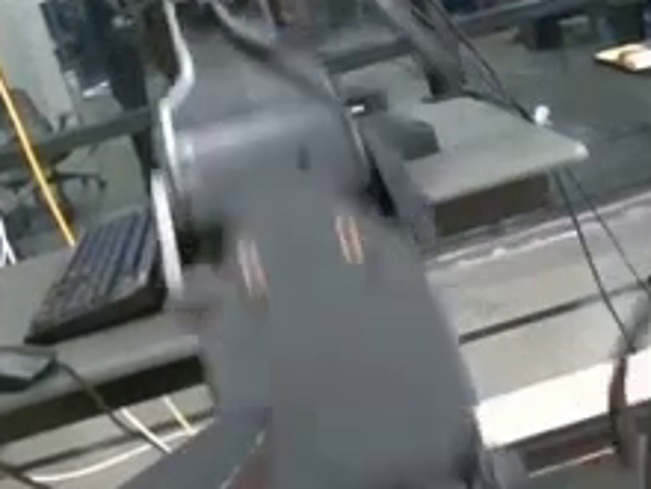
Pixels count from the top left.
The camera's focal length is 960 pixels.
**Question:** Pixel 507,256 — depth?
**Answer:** 3.6m

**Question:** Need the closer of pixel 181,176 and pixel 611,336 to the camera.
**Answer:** pixel 181,176

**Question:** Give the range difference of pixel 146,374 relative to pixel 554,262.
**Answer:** -2.4m

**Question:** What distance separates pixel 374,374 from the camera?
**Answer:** 0.2m

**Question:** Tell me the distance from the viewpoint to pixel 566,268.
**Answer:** 3.3m

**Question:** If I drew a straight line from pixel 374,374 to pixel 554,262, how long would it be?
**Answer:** 3.3m

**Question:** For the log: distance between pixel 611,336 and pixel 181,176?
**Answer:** 2.6m

